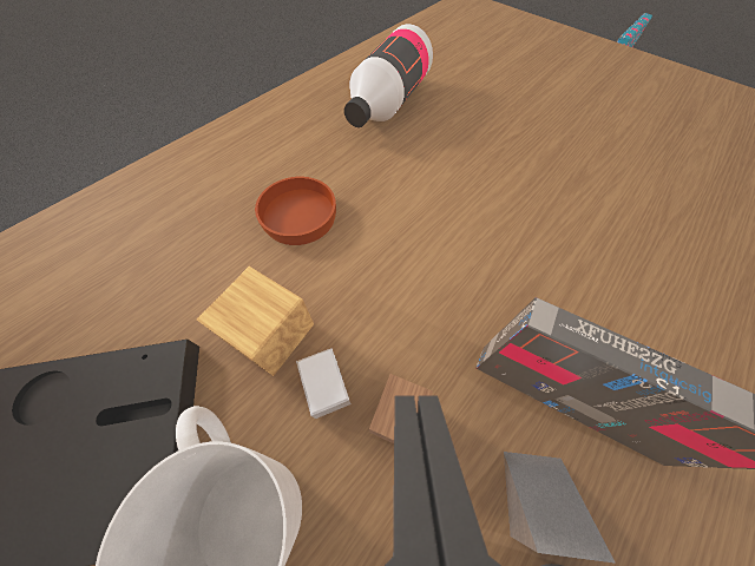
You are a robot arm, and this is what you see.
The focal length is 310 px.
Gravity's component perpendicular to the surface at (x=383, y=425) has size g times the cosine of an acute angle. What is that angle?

0 deg.

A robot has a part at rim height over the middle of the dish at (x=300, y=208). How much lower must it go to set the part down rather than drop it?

15 millimetres.

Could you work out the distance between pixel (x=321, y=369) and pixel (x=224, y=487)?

100 millimetres.

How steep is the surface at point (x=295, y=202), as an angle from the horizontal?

0 deg.

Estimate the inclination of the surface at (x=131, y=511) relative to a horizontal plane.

85 deg.

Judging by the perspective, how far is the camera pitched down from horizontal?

61 deg.

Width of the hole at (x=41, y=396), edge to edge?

37 millimetres.

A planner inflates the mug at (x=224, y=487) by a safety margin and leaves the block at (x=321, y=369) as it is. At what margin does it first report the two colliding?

34 millimetres.

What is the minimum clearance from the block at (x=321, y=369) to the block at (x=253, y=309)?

15 millimetres.

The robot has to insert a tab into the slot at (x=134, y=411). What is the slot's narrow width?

12 millimetres.

